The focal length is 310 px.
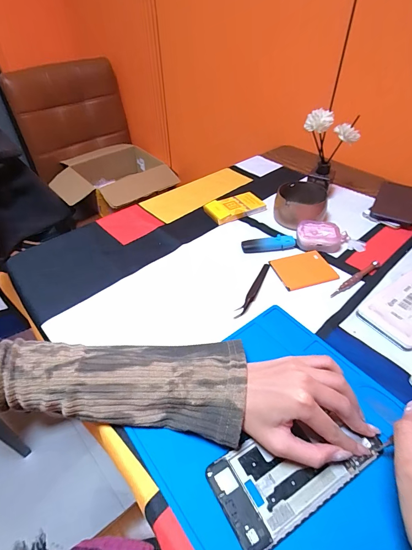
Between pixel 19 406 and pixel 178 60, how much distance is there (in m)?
1.200

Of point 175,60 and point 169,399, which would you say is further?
point 175,60

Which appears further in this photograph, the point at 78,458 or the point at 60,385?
the point at 78,458

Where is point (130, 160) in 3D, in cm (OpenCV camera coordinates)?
(-31.0, -47.1, 129.3)

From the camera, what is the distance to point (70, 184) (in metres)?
1.163

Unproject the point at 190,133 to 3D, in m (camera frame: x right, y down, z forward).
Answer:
(-0.073, -0.682, 1.508)

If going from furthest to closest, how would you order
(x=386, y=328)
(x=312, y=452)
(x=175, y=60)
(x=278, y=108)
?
1. (x=278, y=108)
2. (x=175, y=60)
3. (x=386, y=328)
4. (x=312, y=452)

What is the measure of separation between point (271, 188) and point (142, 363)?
1.473 feet

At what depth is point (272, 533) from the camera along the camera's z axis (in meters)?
0.240

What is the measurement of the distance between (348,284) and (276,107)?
1.206 meters

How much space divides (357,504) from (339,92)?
2.437 ft

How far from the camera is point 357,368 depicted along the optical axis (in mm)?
348

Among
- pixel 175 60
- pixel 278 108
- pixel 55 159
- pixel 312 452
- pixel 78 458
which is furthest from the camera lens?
pixel 278 108

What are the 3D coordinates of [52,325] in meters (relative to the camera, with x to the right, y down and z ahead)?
(-0.199, 0.066, 0.406)

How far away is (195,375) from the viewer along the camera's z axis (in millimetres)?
294

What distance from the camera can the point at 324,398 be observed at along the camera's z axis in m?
0.265

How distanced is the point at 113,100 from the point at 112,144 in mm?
171

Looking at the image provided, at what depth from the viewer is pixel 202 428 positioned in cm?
27.8

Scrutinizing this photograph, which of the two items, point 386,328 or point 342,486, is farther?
point 386,328

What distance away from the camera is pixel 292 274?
45.2cm

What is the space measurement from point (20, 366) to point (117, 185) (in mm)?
1003

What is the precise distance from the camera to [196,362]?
1.011 ft

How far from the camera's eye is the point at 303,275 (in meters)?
0.449
